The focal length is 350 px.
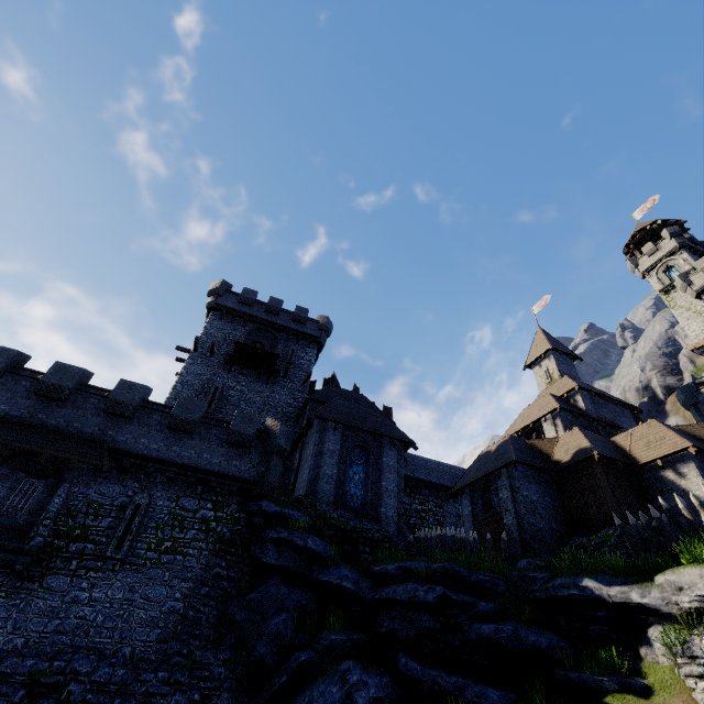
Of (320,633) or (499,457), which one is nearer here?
(320,633)

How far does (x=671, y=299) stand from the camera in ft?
145

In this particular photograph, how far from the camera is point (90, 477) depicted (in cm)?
1595

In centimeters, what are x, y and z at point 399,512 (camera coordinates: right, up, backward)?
(276, -922, -2028)

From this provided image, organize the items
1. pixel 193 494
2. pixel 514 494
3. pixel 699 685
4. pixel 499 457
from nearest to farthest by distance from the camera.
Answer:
1. pixel 699 685
2. pixel 193 494
3. pixel 514 494
4. pixel 499 457

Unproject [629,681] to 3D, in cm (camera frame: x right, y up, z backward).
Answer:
(825, -978, -1045)

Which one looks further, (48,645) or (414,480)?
(414,480)

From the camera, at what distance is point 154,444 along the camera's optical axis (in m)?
17.4

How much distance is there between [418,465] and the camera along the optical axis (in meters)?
36.8

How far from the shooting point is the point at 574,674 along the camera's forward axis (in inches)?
445

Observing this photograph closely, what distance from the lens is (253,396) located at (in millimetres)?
27531

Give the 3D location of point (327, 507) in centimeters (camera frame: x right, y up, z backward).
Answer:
(-131, -822, -1859)

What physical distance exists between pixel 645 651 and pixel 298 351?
26.8 metres

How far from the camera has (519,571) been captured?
14.4 metres

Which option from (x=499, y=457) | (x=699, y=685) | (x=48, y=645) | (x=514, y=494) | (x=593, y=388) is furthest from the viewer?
(x=593, y=388)

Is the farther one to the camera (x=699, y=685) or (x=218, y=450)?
(x=218, y=450)

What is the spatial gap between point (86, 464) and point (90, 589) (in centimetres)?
514

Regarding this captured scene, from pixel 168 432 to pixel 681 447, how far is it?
26.8 meters

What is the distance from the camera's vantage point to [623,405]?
99.9 feet

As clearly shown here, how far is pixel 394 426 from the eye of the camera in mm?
24266

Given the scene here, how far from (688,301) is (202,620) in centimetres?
5679

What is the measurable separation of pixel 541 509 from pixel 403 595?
441 inches

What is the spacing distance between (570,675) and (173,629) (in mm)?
14424
